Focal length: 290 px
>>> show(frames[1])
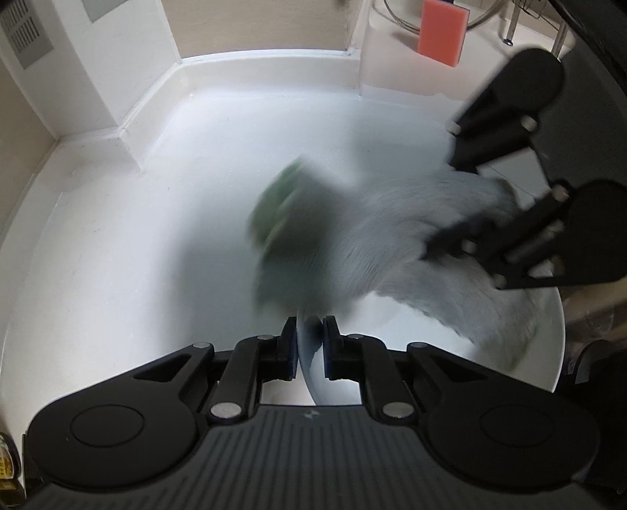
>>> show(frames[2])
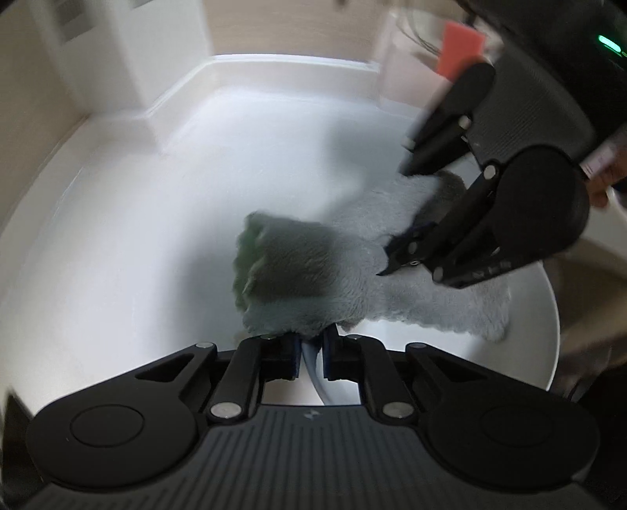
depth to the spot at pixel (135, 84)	25.1 cm.
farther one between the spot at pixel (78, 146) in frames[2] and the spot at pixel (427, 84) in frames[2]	The spot at pixel (427, 84) in frames[2].
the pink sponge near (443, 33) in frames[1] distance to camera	32.1 cm.
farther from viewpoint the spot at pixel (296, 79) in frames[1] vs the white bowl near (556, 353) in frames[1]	The spot at pixel (296, 79) in frames[1].
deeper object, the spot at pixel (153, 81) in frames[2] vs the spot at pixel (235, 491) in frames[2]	The spot at pixel (153, 81) in frames[2].
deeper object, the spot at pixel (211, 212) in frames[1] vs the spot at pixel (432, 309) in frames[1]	The spot at pixel (211, 212) in frames[1].
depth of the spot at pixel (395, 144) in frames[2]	31.1 cm.
